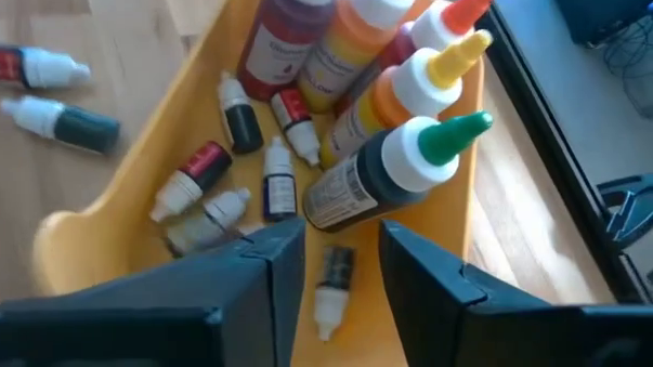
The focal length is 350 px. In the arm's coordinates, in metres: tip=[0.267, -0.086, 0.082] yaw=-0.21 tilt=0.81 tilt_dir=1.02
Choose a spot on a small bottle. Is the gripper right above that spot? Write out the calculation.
Small bottle: at (332, 289)
Going straight down, the gripper lands at: (273, 270)
Gap right in the picture ≈ 0.028 m
Gap up in the picture ≈ -0.010 m
Picture right, in the arm's axes = (cos(yaw), sin(yaw)) = (cos(-0.21), sin(-0.21)) = (0.978, -0.208)
Picture up, in the arm's axes = (-sin(yaw), cos(yaw)) = (0.208, 0.978)
Move = gap right * picture right + gap up * picture up = 0.028 * (0.978, -0.208) + (-0.010) * (0.208, 0.978) = (0.025, -0.016) m
New position = tip + move = (0.267, -0.086) + (0.025, -0.016) = (0.292, -0.102) m
Length of the move = sqrt(0.025^2 + (-0.016)^2) = 0.030 m
Lined up (within 0.02 m)? 0.030 >= 0.02, so no
